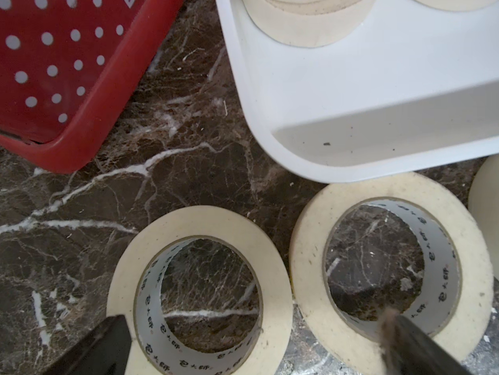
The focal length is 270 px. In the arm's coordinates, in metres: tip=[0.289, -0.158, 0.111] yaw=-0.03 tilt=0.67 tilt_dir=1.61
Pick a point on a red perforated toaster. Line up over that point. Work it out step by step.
Red perforated toaster: pixel (2, 43)
Spot straight below the gripper: (261, 290)
Gap right in the image ≈ -0.123 m
Gap up in the image ≈ 0.116 m
Image right, in the arm's axes = (cos(yaw), sin(yaw)) = (cos(-0.03), sin(-0.03)) = (1.000, -0.030)
Image up, in the arm's axes = (-sin(yaw), cos(yaw)) = (0.030, 1.000)
Move = gap right · image right + gap up · image up = -0.123 · (1.000, -0.030) + 0.116 · (0.030, 1.000) = (-0.120, 0.120) m
Target = tip + move = (0.289, -0.158) + (-0.120, 0.120) = (0.169, -0.038) m
Length of the move = √((-0.120)² + 0.120²) = 0.170 m
Lined up before the move (within 0.02 m)? 0.170 ≥ 0.02, so no
